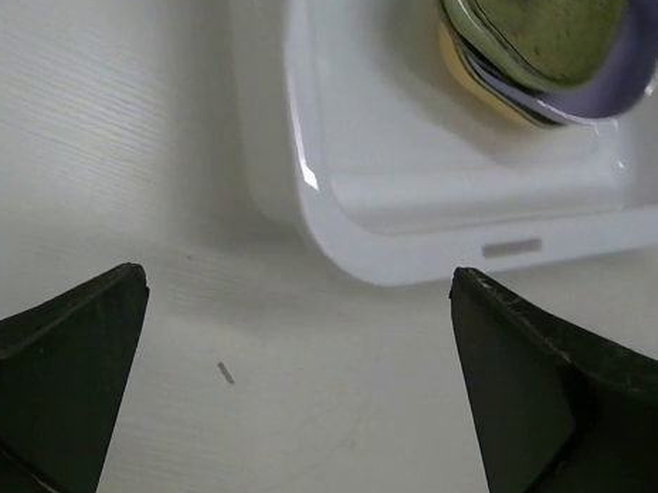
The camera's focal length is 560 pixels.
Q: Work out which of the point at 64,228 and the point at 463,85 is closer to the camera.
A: The point at 64,228 is nearer.
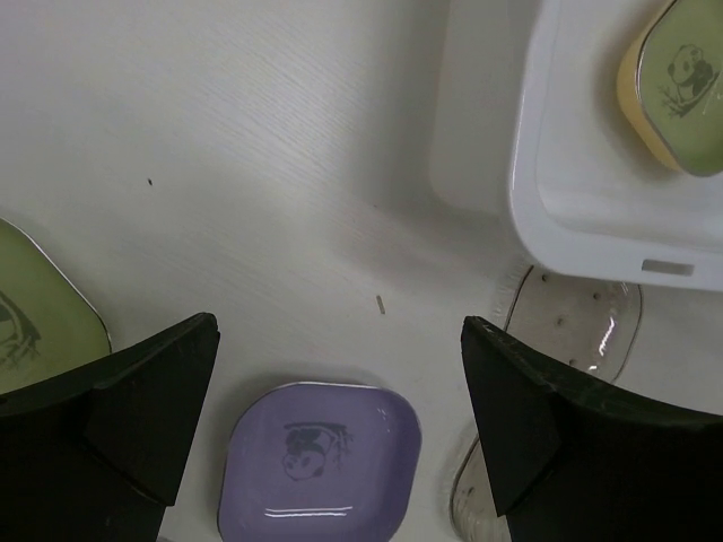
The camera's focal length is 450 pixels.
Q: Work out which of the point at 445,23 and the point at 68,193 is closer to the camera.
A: The point at 68,193 is nearer.
